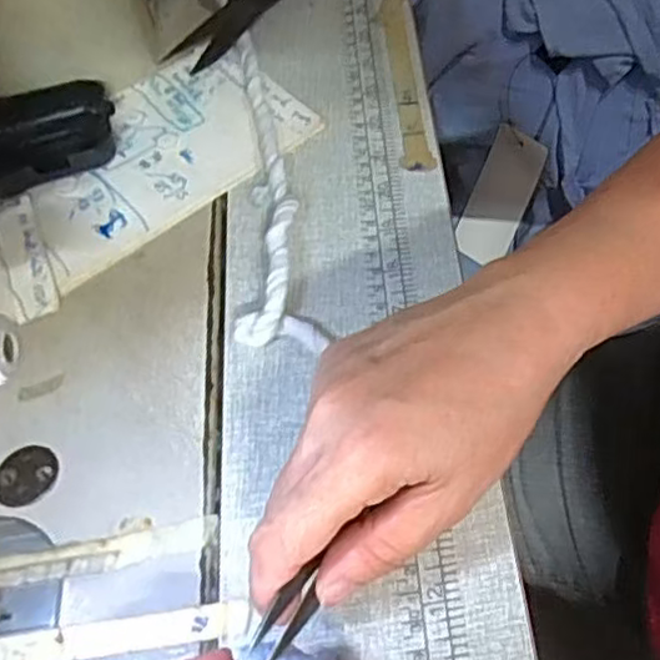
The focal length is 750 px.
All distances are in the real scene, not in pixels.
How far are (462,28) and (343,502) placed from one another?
453 millimetres

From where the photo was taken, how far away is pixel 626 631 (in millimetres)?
483

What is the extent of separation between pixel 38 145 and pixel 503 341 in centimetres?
29.1

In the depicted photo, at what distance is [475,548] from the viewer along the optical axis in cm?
29.8

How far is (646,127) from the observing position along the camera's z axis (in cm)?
53.4

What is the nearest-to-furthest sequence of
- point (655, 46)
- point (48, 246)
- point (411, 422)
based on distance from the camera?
point (411, 422) < point (48, 246) < point (655, 46)

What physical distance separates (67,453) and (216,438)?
2.30 inches

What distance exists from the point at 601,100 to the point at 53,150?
37.2 cm

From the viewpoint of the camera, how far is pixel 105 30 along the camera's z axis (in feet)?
1.397

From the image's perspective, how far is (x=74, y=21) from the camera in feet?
1.348

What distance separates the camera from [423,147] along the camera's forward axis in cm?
40.8

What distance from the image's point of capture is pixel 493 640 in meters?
0.282

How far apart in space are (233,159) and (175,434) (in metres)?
0.154

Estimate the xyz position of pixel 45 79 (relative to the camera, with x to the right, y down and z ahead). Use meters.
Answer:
(-0.145, -0.133, 0.425)

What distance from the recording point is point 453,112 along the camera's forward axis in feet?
1.902

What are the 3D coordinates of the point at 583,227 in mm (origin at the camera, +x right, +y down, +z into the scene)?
(103, -41, 289)

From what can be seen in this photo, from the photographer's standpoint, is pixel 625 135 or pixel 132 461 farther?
pixel 625 135

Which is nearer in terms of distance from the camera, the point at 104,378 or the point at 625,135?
the point at 104,378

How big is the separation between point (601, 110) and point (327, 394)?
402 mm

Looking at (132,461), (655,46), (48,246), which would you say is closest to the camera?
(132,461)

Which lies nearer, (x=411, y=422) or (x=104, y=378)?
(x=411, y=422)

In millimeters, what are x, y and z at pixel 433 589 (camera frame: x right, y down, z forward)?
(41, 98, 294)

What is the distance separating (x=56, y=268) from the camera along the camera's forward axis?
39.1 centimetres
